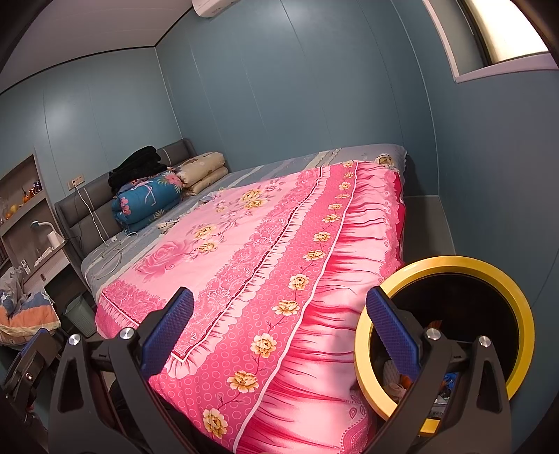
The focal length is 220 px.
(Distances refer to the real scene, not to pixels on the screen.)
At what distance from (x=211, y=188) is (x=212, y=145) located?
71.0 cm

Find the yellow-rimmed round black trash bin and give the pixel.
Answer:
[503, 279]

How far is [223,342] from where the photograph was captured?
36.0 cm

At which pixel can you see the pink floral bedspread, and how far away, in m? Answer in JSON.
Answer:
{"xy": [265, 251], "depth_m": 0.625}

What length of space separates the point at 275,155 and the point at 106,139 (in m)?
1.873

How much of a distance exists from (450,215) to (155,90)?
10.758 feet

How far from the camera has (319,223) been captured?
25.77 inches

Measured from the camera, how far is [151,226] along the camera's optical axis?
1.444m

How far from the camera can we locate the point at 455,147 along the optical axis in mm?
741

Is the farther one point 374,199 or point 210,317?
point 374,199

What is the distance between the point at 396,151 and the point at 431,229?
1.840ft

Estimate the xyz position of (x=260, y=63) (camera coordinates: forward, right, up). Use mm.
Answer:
(1514, -185, 1475)

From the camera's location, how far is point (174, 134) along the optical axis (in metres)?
2.357

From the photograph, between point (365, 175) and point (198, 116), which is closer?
point (365, 175)

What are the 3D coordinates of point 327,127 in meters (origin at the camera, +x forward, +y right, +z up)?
(1.614, 0.384, 0.820)

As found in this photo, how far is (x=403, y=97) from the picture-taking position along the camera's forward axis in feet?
3.831

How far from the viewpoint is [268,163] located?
208.6 centimetres

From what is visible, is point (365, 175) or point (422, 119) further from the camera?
point (422, 119)

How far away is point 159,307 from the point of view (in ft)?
1.722
